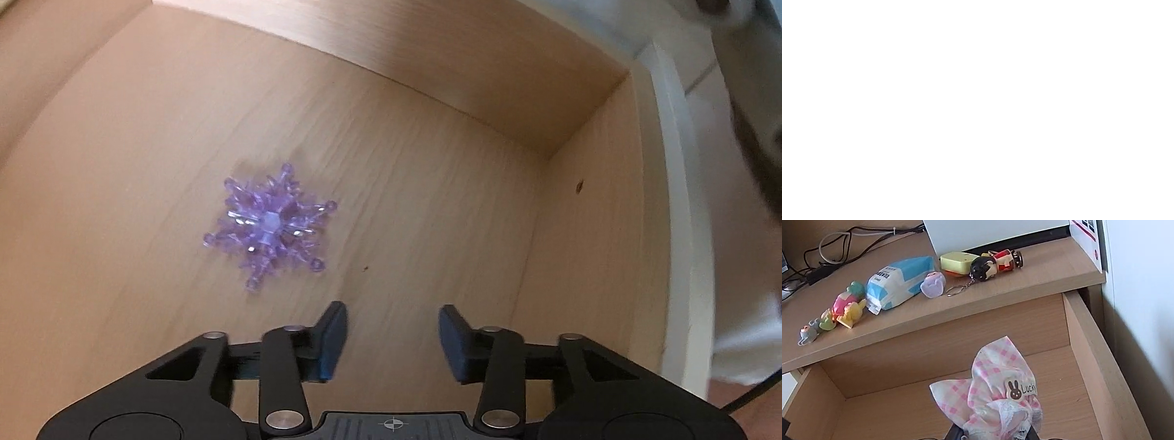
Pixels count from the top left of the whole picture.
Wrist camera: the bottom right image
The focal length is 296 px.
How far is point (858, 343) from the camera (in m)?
0.361
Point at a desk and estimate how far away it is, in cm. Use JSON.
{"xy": [1007, 289], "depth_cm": 32.7}
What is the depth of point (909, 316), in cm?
35.0
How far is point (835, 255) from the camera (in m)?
0.805
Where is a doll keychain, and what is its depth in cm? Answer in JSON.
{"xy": [993, 266], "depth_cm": 34.5}
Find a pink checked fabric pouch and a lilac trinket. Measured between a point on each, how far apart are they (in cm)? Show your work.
Pink checked fabric pouch: pixel (1001, 408), depth: about 12.3 cm
Lilac trinket: pixel (933, 286), depth: about 35.5 cm
Offset across the image: about 13.8 cm
Depth offset = 35.5 - 12.3 = 23.2 cm
Distance = sqrt(offset across the image^2 + depth offset^2) = sqrt(13.8^2 + 23.2^2) = 27.0 cm
